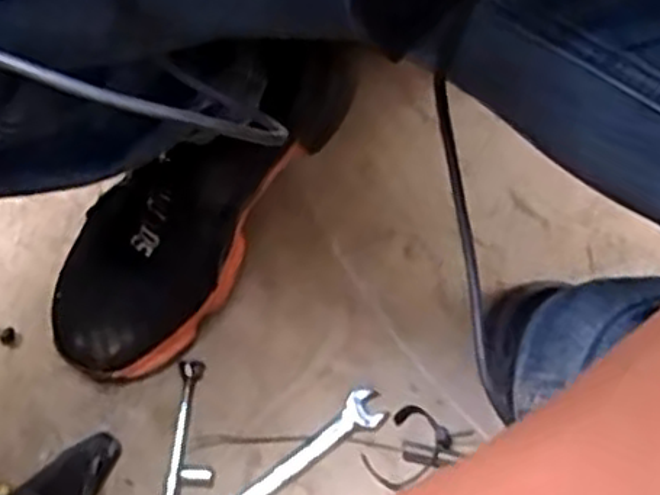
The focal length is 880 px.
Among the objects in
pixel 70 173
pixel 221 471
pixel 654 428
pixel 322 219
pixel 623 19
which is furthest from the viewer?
pixel 322 219

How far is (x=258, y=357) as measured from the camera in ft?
1.949

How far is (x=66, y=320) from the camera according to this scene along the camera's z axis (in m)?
0.543

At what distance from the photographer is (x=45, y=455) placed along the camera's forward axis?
0.559 meters

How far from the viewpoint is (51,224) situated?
2.017 feet

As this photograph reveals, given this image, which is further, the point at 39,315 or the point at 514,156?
the point at 514,156

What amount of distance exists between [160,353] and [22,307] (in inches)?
4.04

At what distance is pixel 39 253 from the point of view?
1.994ft

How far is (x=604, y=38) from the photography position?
0.991 ft

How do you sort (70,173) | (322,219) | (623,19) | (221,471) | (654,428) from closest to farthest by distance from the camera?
1. (654,428)
2. (623,19)
3. (70,173)
4. (221,471)
5. (322,219)

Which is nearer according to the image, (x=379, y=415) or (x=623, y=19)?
(x=623, y=19)

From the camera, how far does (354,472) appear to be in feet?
1.869

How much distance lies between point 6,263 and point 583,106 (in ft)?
1.419

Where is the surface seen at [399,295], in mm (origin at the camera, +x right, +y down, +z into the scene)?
(48, 33, 617)

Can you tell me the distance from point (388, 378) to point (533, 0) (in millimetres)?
323

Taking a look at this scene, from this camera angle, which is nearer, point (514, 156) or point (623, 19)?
point (623, 19)

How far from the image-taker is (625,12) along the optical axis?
0.297 m

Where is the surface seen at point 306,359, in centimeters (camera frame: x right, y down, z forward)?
(-1.6, 7.4, 59.7)

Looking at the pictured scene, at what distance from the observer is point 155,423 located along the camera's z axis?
569 millimetres

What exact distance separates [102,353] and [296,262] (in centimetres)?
15.3

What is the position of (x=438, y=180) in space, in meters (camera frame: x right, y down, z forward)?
(0.080, -0.050, 0.654)

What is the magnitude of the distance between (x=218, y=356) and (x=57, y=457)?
0.119 metres

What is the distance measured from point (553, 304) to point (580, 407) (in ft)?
1.152
